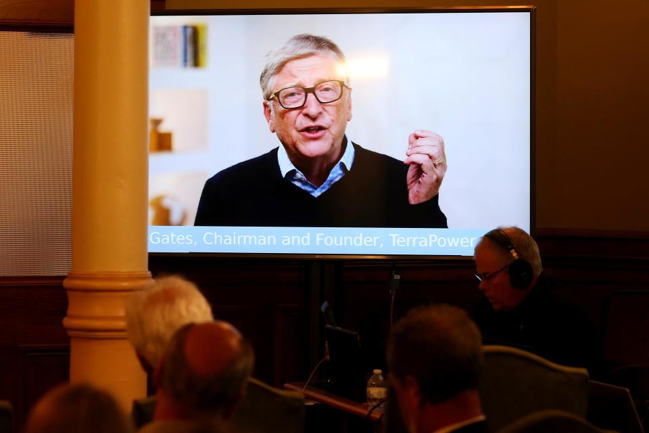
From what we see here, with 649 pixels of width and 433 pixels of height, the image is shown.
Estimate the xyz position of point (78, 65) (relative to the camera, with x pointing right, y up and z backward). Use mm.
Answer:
(-925, 566, -6195)

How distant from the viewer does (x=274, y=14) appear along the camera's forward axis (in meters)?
9.22

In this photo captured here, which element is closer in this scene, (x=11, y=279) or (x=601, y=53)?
(x=11, y=279)

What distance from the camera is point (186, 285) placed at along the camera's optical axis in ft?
13.8

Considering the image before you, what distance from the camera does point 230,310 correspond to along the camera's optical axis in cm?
1010

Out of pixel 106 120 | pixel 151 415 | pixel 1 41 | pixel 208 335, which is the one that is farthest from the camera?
pixel 1 41

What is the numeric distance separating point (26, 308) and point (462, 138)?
259cm

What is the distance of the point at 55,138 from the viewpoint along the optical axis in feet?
29.7

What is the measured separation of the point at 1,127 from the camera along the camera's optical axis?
9.00 m

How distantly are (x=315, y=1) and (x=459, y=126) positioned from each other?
2140 millimetres

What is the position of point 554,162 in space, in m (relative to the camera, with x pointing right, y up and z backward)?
(1.53, 0.36, -10.91)

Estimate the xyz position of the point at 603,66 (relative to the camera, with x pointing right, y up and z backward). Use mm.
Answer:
(1827, 981, -10781)

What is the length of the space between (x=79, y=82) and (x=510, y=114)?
11.4ft

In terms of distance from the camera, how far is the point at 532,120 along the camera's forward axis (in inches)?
354

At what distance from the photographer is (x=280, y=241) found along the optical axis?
914cm

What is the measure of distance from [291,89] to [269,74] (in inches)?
6.1

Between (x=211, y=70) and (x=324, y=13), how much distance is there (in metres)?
0.71

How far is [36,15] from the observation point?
9.10 metres

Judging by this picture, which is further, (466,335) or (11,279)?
(11,279)

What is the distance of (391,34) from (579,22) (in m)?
2.20

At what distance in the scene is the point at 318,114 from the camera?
363 inches

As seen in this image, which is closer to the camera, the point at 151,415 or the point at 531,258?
the point at 151,415

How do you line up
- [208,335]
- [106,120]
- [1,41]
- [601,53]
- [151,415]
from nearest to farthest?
[208,335] → [151,415] → [106,120] → [1,41] → [601,53]
